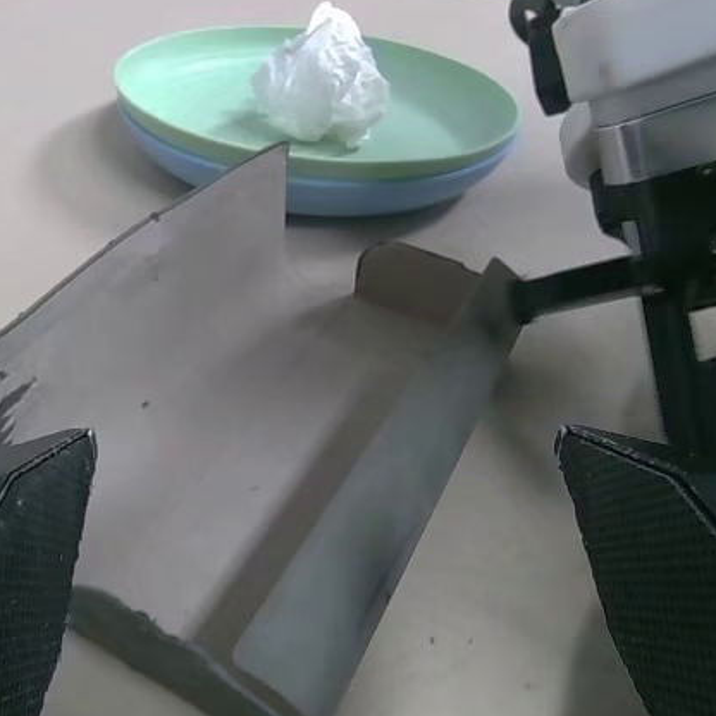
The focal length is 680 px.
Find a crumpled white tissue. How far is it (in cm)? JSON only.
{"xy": [319, 80], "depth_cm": 29.5}
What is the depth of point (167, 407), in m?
0.20
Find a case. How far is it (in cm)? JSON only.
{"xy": [234, 456], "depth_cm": 18.9}
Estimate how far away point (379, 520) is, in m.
0.14
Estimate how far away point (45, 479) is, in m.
0.09
